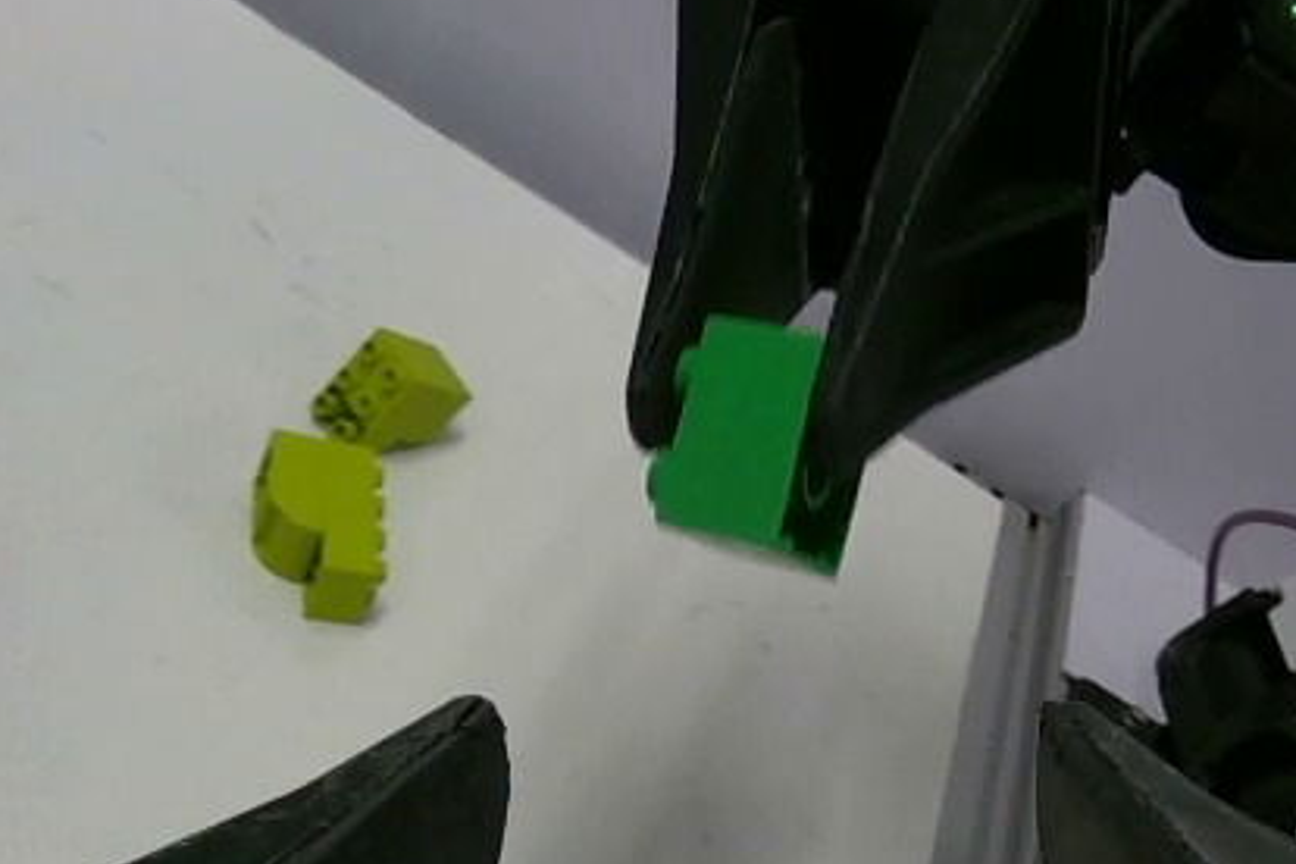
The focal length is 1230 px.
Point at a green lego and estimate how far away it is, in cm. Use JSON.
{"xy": [399, 396], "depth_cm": 50.1}
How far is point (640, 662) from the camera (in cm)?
52.6
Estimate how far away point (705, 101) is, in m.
0.198
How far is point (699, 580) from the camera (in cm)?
57.8
